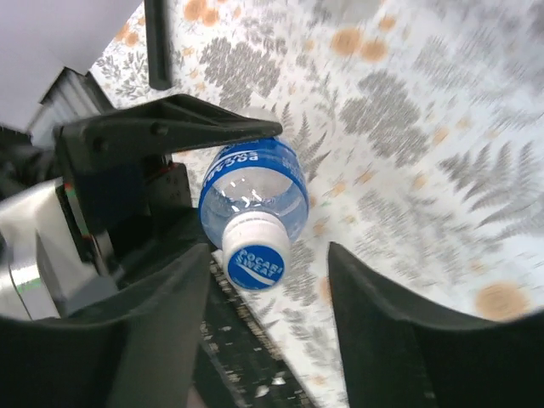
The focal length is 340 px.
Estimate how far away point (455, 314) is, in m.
0.074
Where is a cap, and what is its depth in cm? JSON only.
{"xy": [256, 246], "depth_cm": 14.0}
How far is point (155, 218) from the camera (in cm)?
22.6
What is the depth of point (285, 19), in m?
0.487
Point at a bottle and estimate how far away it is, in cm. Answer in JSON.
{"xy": [253, 204], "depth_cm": 16.7}
